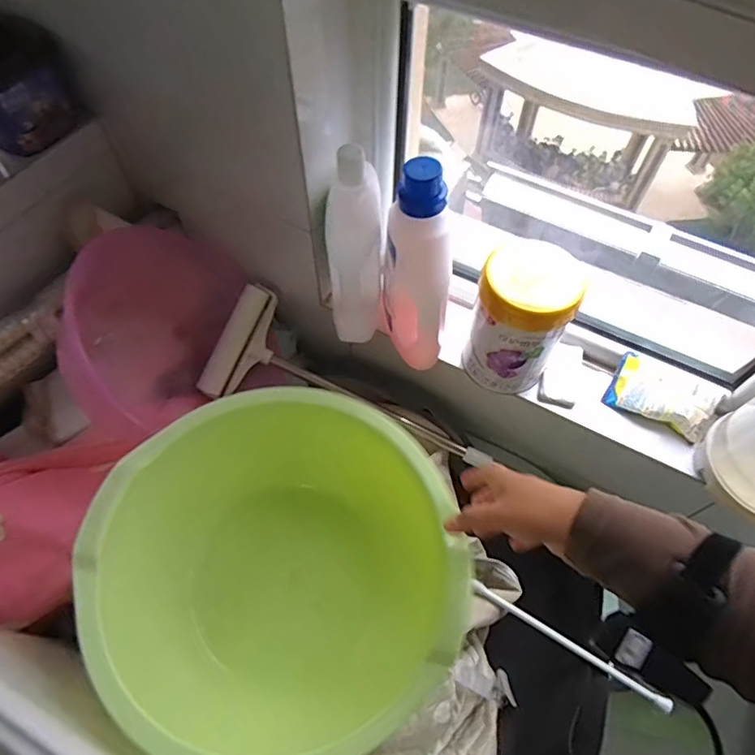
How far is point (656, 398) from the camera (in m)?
0.755
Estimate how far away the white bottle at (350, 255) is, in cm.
73.8
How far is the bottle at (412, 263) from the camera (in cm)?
70.7
